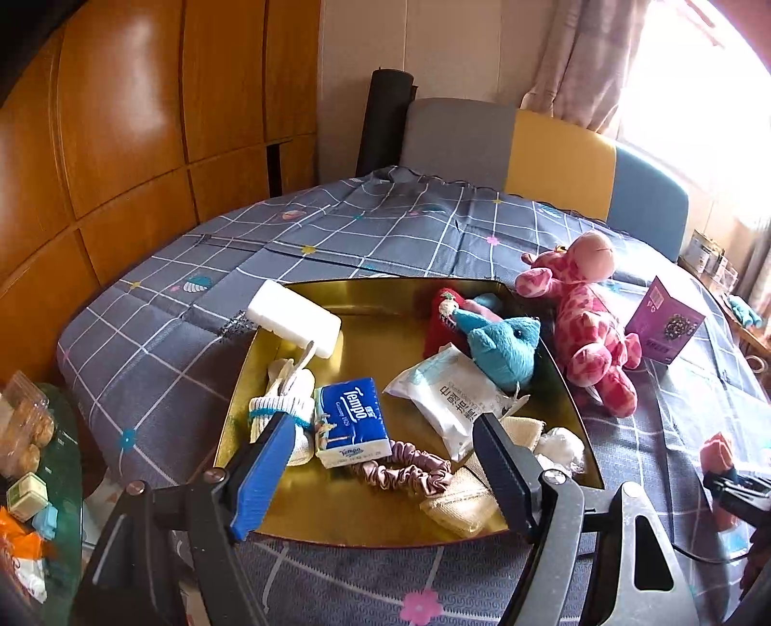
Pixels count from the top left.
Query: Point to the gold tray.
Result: (376, 347)
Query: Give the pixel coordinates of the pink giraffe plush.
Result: (586, 313)
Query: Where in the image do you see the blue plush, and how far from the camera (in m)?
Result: (504, 349), 0.23 metres
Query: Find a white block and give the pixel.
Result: (294, 318)
